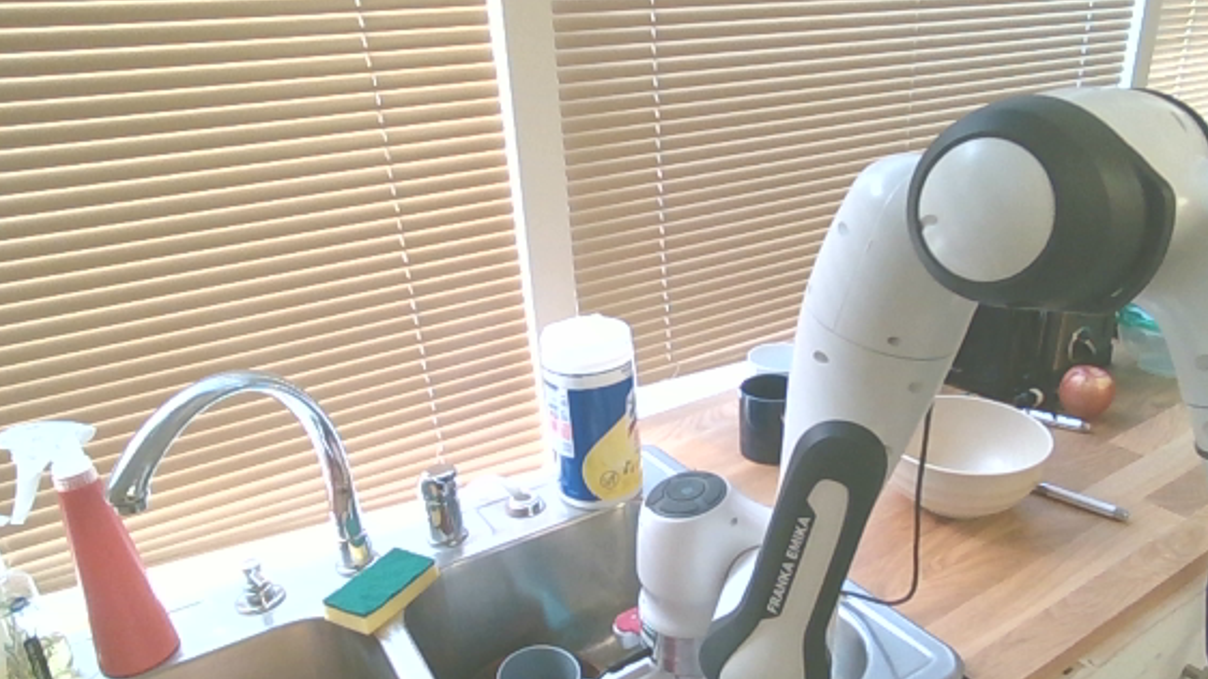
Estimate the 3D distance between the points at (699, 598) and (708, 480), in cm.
9.9
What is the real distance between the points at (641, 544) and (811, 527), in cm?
21.2
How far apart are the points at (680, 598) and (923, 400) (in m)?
0.279
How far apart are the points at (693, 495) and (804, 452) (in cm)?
18.3
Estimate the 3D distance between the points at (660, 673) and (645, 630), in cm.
4.4
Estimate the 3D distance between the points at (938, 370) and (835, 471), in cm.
9.2
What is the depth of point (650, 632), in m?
0.753
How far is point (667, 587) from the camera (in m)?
0.711
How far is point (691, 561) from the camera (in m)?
0.693
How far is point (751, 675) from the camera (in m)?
0.596
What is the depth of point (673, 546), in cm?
69.0
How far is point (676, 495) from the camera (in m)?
0.706
